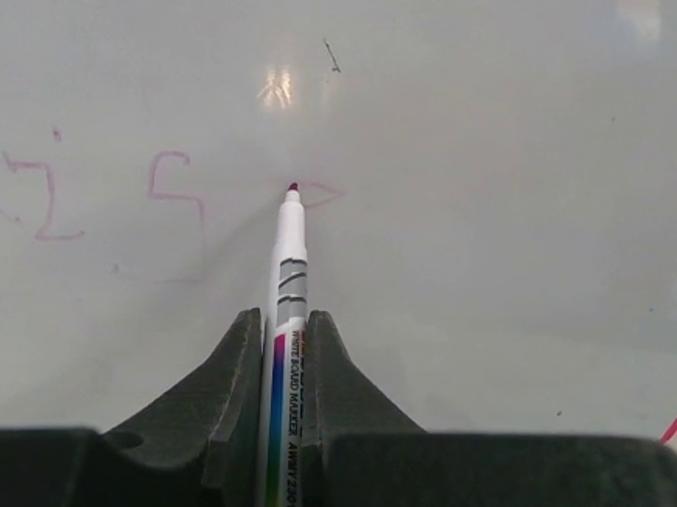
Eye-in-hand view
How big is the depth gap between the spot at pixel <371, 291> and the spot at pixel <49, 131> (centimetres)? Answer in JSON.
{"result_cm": 6.8}

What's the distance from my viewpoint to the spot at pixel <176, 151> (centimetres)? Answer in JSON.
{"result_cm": 17.9}

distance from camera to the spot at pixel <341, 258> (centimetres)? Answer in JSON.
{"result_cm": 22.0}

